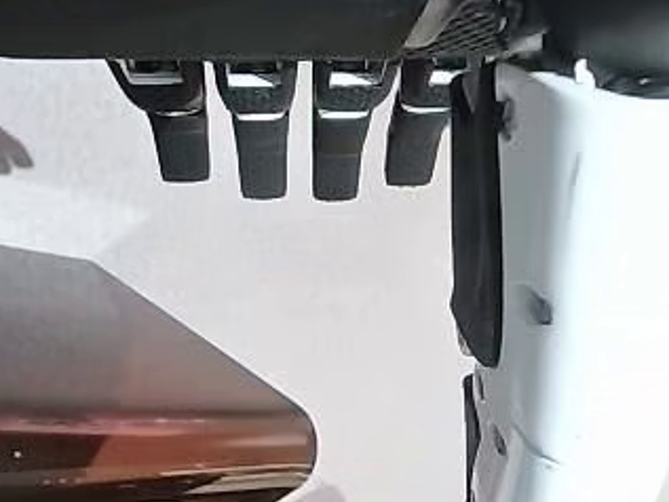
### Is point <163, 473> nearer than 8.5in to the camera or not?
no

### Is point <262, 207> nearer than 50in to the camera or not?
yes

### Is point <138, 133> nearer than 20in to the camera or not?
no

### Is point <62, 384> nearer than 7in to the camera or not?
no

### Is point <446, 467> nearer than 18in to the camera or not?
no

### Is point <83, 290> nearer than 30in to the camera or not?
yes

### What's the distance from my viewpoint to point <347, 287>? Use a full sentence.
Point <347, 287> has a depth from the camera of 35.2in.

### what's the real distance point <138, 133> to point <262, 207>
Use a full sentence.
As the crow flies, point <138, 133> to point <262, 207> is 6.9in.

